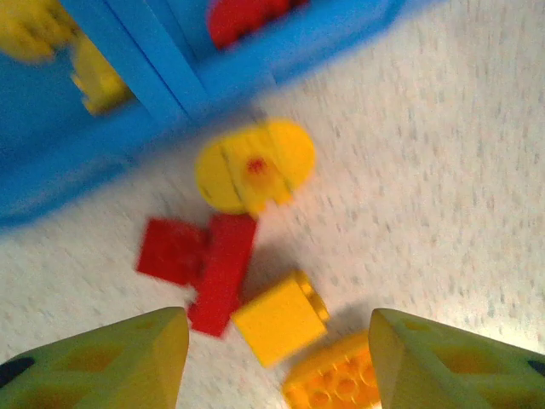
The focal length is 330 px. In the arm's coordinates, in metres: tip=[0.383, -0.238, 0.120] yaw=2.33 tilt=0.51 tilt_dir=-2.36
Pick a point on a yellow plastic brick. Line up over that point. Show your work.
Yellow plastic brick: pixel (281, 321)
Spot straight below the gripper: (280, 268)
Offset right in the image ≈ 0.001 m
Offset up in the image ≈ -0.023 m
Image right, in the arm's axes = (cos(yaw), sin(yaw)) = (cos(2.33), sin(2.33)) = (-0.688, 0.725)
Image up, in the arm's axes = (-sin(yaw), cos(yaw)) = (-0.725, -0.688)
Move = offset right · image right + offset up · image up = 0.001 · (-0.688, 0.725) + (-0.023) · (-0.725, -0.688) = (0.016, 0.017) m
Target = tip + move = (0.383, -0.238) + (0.016, 0.017) = (0.399, -0.221) m
Length of the move = √(0.016² + 0.017²) = 0.023 m
Already lined up (within 0.02 m)? 0.023 ≥ 0.02, so no
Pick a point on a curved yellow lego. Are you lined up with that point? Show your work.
Curved yellow lego: pixel (256, 165)
Spot straight below the gripper: (280, 268)
Offset right in the image ≈ -0.013 m
Offset up in the image ≈ 0.056 m
Image right, in the arm's axes = (cos(yaw), sin(yaw)) = (cos(2.33), sin(2.33)) = (-0.688, 0.725)
Image up, in the arm's axes = (-sin(yaw), cos(yaw)) = (-0.725, -0.688)
Move = offset right · image right + offset up · image up = -0.013 · (-0.688, 0.725) + 0.056 · (-0.725, -0.688) = (-0.032, -0.048) m
Target = tip + move = (0.383, -0.238) + (-0.032, -0.048) = (0.351, -0.286) m
Length of the move = √((-0.032)² + (-0.048)²) = 0.058 m
Lined up (within 0.02 m)? 0.058 ≥ 0.02, so no
